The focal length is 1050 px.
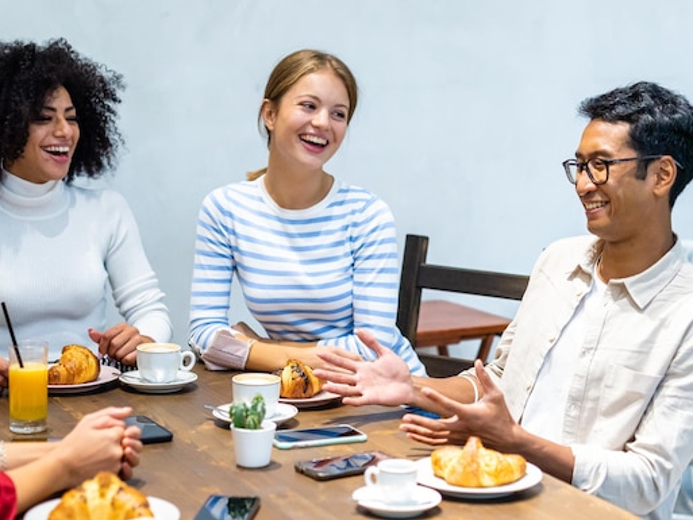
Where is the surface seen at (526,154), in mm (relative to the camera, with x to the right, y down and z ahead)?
(660, -387, 3884)

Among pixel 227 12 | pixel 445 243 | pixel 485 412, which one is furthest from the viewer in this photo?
pixel 445 243

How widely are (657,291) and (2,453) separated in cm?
108

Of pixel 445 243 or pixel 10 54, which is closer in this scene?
pixel 10 54

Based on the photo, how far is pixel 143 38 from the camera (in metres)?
3.08

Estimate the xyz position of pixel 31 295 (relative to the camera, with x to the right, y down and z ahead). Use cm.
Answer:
(-67, 7, 222)

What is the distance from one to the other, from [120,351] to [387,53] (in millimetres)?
1824

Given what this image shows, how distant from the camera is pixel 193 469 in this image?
1.46 metres

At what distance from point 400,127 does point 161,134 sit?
89cm

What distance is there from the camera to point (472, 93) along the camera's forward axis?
3756 millimetres

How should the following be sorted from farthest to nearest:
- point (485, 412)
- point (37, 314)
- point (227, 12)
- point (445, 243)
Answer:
point (445, 243) → point (227, 12) → point (37, 314) → point (485, 412)

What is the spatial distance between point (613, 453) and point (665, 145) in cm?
55

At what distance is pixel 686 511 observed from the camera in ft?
11.7

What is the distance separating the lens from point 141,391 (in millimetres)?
1898

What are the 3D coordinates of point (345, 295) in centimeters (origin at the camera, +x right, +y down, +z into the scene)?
(0, 8, 229)

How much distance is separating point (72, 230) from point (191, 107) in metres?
0.95

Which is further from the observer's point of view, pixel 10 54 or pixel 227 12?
pixel 227 12

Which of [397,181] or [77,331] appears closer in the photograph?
[77,331]

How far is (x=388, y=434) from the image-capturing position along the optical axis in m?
1.67

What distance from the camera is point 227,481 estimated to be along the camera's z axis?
1.42 m

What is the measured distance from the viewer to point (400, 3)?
3553 millimetres

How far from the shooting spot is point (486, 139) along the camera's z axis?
12.5ft

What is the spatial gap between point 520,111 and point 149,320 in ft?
6.50
